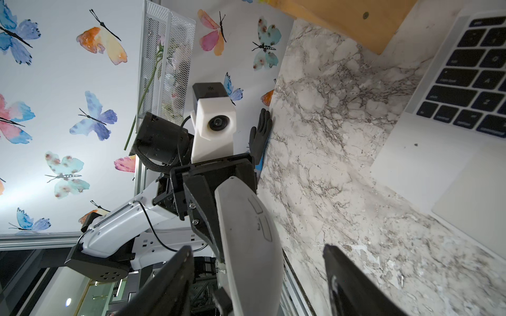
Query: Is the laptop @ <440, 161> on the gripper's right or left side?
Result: right
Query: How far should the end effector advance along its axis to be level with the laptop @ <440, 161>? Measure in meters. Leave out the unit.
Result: 0.119
